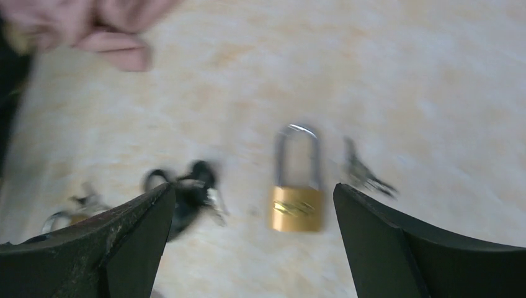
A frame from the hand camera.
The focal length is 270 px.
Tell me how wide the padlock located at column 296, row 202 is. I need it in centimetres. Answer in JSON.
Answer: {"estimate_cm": 5.0}
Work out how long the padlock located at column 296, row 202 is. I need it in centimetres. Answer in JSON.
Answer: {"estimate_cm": 11.9}
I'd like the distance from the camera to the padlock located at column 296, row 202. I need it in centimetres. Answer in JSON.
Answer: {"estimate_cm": 28.7}
